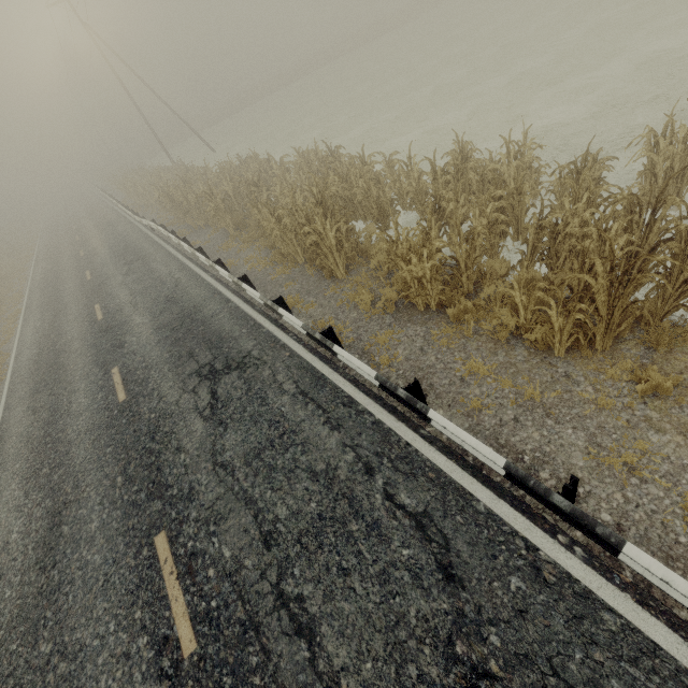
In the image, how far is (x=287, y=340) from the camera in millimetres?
7574

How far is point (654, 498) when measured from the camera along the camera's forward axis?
3.61 m

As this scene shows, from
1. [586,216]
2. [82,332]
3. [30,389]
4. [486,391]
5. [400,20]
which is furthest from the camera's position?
[400,20]

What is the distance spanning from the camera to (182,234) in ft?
54.3

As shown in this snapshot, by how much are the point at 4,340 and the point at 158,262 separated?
822 cm

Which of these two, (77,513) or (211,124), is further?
(211,124)

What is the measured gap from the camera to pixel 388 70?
3072 centimetres

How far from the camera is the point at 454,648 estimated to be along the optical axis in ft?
10.6

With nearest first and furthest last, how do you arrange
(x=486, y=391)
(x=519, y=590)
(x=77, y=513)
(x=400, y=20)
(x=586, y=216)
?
1. (x=519, y=590)
2. (x=486, y=391)
3. (x=586, y=216)
4. (x=77, y=513)
5. (x=400, y=20)

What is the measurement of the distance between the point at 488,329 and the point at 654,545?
11.3 ft

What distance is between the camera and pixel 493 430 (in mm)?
4711

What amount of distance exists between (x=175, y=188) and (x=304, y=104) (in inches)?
968

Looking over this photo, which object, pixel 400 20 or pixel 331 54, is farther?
pixel 331 54

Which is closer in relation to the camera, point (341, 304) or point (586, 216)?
point (586, 216)

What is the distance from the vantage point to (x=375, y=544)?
13.4 feet

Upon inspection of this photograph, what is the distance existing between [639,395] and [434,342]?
287 cm

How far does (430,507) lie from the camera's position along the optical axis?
4160 millimetres

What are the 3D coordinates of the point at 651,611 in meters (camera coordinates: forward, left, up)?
(3.00, -2.68, -2.33)
